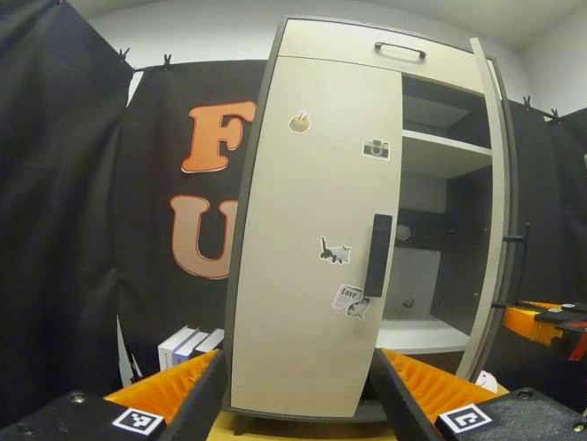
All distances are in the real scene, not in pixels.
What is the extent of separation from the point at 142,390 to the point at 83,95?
44.53 inches

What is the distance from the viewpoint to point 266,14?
3.826 ft

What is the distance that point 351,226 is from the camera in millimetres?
469

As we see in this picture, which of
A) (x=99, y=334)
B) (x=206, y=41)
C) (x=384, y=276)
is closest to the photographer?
(x=384, y=276)

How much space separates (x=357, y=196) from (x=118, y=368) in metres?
1.32

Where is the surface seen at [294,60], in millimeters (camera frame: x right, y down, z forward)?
(0, -374, 498)

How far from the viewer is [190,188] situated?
103.2 cm

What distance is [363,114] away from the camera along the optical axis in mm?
483

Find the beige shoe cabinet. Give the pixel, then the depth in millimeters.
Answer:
(311, 250), 469 millimeters

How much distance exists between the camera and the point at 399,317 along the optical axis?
2.350 ft

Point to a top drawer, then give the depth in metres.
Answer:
(400, 52), 0.497 metres

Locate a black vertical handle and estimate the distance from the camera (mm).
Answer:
(378, 253), 432 mm

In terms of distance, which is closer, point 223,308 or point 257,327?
point 257,327

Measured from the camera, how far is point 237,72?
1.04 metres

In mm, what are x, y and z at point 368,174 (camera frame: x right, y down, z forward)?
(129, -90, 473)

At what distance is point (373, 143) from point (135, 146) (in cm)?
99.7

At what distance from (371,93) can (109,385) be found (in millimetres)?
1547

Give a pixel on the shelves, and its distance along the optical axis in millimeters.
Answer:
(444, 156), 565 millimeters

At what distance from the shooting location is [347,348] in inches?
18.27

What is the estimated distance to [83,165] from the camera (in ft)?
2.68

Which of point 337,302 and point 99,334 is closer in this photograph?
point 337,302
